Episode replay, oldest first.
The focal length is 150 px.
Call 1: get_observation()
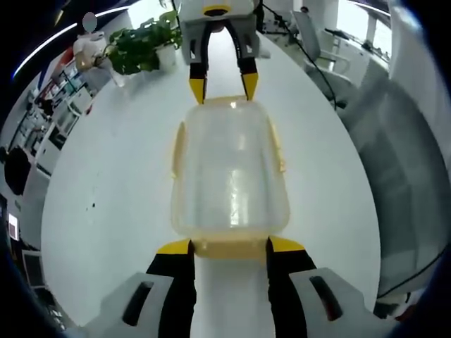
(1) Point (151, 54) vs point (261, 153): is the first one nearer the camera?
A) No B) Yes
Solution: A
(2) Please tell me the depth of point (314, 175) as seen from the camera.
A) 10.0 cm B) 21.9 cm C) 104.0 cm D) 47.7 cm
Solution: B
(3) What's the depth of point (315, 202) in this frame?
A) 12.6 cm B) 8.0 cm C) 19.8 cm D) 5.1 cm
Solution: C
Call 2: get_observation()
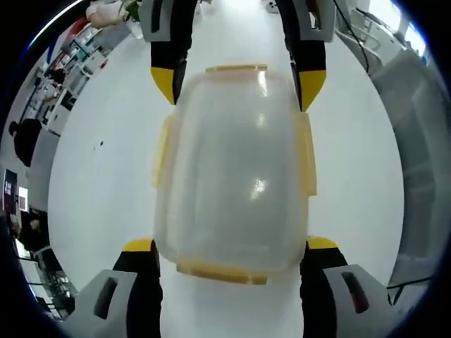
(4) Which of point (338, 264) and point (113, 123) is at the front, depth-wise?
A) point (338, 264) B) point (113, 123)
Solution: A
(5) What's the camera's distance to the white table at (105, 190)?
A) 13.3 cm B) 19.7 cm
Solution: B
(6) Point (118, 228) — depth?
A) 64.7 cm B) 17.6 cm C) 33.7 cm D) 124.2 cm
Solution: B
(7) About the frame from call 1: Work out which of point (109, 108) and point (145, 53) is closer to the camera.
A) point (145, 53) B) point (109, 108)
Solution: A
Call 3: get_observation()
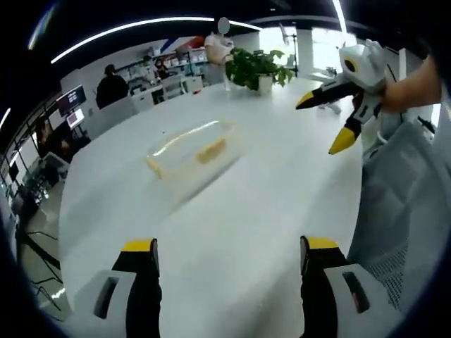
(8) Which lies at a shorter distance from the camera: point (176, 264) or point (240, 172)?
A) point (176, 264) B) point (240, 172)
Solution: A
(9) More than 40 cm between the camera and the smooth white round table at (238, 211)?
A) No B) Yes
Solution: A
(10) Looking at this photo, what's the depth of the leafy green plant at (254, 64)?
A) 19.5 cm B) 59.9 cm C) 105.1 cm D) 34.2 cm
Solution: B
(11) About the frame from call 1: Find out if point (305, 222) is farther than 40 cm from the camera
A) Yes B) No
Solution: B
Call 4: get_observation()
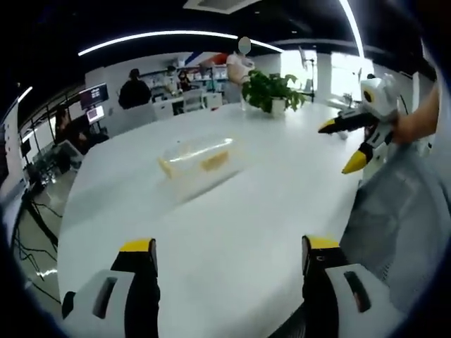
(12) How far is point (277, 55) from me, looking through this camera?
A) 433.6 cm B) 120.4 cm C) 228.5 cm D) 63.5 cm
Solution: A
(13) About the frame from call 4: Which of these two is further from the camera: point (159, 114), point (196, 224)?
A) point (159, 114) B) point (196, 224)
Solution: A
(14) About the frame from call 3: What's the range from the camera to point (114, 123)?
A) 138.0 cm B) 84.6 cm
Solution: B
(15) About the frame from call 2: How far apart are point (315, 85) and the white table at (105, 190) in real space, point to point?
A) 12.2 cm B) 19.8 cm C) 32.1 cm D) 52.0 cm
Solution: C
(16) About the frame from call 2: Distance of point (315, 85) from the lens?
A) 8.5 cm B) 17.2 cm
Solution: A
